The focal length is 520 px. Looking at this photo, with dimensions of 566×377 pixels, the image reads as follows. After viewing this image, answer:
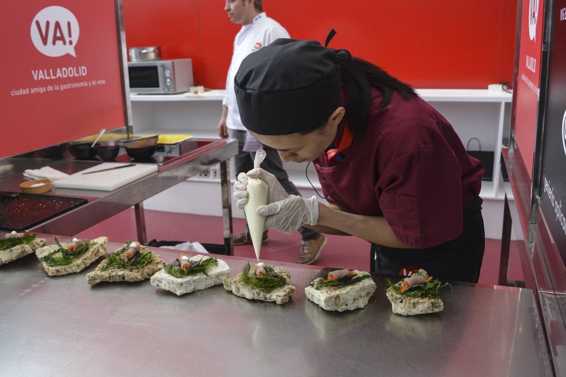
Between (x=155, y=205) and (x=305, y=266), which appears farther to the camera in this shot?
(x=155, y=205)

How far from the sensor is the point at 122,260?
151 centimetres

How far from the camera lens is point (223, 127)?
13.5 ft

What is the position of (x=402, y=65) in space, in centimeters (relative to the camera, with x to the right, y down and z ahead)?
(102, -104, 442)

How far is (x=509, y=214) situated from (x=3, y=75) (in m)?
2.40

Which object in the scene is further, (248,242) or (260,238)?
(248,242)

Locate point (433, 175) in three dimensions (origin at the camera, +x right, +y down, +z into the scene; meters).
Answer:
(0.38, -0.03, 1.31)

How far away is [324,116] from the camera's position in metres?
1.31

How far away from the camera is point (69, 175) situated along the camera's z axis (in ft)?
7.84

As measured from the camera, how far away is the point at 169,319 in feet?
4.18

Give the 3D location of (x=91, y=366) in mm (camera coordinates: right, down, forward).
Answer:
(-406, 377, 1094)

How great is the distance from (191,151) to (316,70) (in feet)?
5.48

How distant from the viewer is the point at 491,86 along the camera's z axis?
4088 mm

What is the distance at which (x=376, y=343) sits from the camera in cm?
114

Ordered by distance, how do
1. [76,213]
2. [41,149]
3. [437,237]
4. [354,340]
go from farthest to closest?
[41,149] → [76,213] → [437,237] → [354,340]

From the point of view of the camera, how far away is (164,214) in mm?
4866

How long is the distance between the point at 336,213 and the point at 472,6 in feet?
10.8

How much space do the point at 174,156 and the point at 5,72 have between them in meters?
0.86

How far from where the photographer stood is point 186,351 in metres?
1.14

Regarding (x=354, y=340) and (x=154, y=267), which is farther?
(x=154, y=267)

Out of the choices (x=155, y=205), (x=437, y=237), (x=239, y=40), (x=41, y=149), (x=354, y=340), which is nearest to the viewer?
(x=354, y=340)

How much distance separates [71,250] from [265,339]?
729 millimetres

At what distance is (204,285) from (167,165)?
4.02 ft
